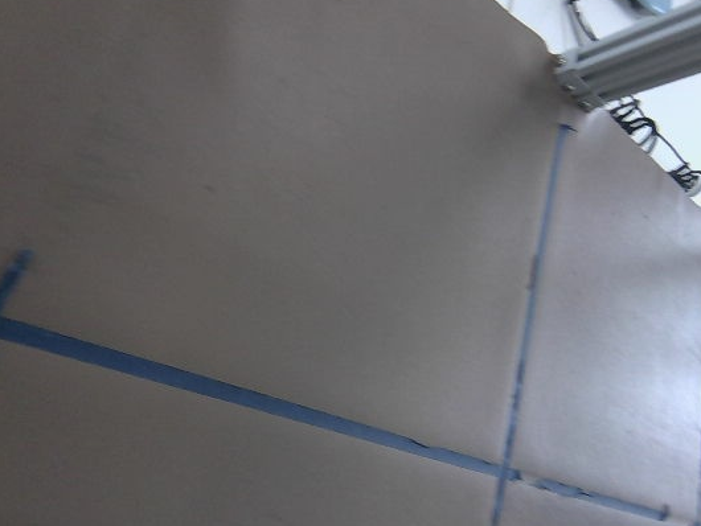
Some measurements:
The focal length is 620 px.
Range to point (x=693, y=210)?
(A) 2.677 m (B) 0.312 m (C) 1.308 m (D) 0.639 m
D
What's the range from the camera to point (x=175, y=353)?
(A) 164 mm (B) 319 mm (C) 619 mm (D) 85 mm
B
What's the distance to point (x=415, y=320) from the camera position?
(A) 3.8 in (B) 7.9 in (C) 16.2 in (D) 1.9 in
C
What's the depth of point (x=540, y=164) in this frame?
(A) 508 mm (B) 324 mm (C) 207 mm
A
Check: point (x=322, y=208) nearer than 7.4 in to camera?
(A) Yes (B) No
B
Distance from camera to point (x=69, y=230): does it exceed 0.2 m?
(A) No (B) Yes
B
